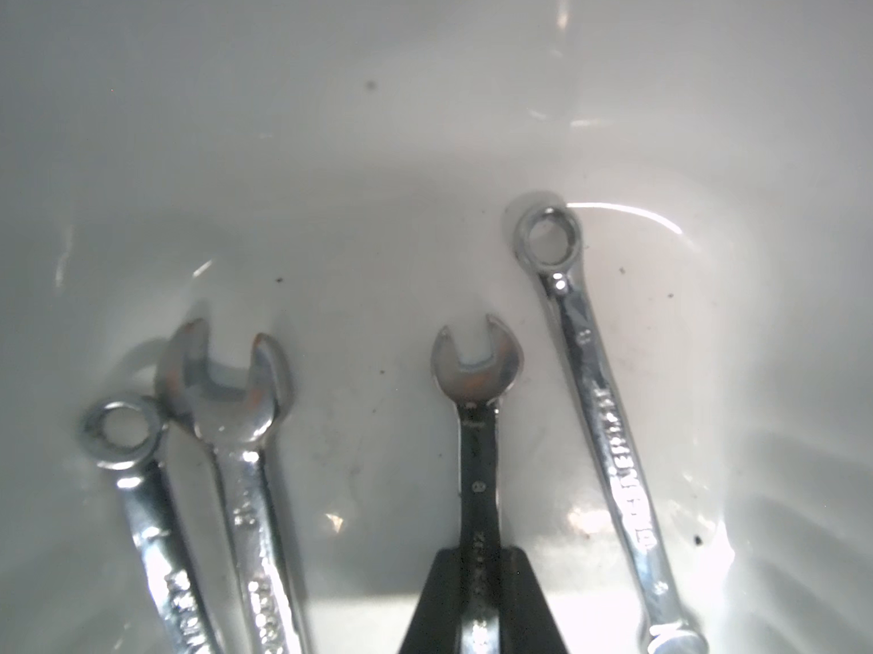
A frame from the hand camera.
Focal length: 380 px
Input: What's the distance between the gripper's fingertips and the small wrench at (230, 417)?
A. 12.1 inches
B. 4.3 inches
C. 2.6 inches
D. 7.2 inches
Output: C. 2.6 inches
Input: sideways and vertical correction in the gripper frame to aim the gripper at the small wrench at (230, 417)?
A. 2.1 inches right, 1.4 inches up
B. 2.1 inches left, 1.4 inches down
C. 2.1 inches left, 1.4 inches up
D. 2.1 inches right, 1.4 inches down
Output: C. 2.1 inches left, 1.4 inches up
